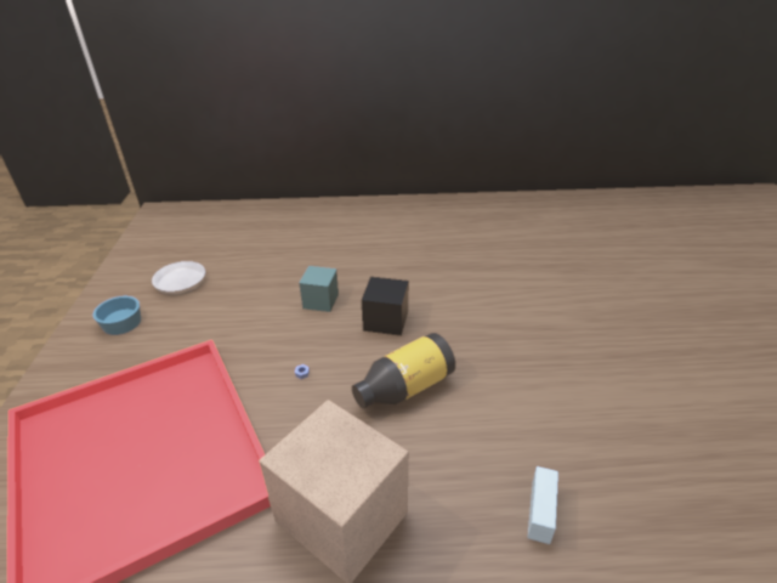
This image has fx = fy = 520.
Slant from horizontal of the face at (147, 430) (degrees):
0
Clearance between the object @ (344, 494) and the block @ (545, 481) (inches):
5
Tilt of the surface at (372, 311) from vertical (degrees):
0
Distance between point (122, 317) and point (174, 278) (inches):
4
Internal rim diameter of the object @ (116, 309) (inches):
2
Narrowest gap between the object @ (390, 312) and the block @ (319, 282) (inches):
2
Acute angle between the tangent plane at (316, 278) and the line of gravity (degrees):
88
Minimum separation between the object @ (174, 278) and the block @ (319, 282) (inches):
7
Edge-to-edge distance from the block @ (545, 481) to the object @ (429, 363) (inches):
6
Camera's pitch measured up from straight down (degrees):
53
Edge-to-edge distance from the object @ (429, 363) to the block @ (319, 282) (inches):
6
